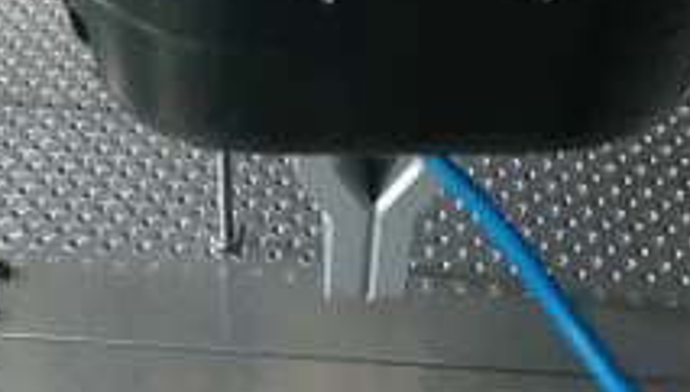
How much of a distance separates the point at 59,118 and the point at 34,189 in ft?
0.22

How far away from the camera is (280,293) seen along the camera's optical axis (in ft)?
1.85

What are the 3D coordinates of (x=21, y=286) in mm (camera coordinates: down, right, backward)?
(52, -185, -553)

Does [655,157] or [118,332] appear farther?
[655,157]

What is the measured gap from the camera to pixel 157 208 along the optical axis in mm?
602

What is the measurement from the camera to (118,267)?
0.57m

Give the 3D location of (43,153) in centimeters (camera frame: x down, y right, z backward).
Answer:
(-2.7, -19.5, -62.8)

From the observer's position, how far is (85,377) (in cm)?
51.5

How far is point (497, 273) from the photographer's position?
1.922 ft

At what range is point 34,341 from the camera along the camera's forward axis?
0.53 m

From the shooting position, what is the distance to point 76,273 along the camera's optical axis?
0.56m

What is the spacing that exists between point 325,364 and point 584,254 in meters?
0.18

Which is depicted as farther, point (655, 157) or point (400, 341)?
point (655, 157)

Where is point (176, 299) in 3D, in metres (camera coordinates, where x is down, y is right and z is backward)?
(0.059, -0.096, -0.556)

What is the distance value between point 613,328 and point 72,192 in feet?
1.09

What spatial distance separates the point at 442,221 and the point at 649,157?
156mm

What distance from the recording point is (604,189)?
64.0 centimetres

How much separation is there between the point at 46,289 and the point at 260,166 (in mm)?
159

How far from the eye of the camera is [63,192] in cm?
60.5

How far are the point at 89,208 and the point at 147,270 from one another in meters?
0.06
